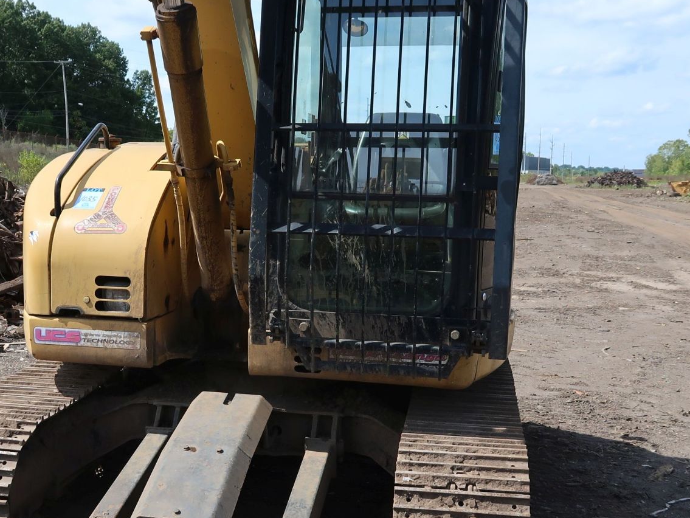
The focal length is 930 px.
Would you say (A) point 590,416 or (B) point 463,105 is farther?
(A) point 590,416

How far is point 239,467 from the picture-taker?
3849 millimetres

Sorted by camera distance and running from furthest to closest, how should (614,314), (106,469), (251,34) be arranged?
(614,314) > (106,469) > (251,34)

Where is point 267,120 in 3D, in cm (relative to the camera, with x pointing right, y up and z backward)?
(-32, 57, -385)

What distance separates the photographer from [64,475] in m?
4.55

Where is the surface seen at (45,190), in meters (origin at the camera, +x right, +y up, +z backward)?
(-1.45, 0.33, -4.44)

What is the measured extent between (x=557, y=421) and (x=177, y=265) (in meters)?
3.65

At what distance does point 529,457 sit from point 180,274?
111 inches

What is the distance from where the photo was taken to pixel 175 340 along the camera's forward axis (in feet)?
14.7

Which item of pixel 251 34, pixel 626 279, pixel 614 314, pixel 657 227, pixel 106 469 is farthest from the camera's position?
pixel 657 227

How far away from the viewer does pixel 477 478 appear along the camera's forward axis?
3528 millimetres

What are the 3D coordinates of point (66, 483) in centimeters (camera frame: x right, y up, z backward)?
(-141, -114, -458)

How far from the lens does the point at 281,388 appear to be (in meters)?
4.61

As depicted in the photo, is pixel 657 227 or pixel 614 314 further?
pixel 657 227

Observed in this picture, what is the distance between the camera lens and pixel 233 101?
422 cm

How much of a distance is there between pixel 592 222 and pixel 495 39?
70.9 feet

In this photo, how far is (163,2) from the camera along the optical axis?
360cm

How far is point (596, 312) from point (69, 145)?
36083 millimetres

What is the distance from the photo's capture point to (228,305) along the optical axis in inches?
183

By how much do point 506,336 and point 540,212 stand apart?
978 inches

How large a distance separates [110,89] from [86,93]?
1787 mm

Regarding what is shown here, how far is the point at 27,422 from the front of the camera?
398 cm

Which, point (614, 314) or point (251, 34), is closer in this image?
point (251, 34)
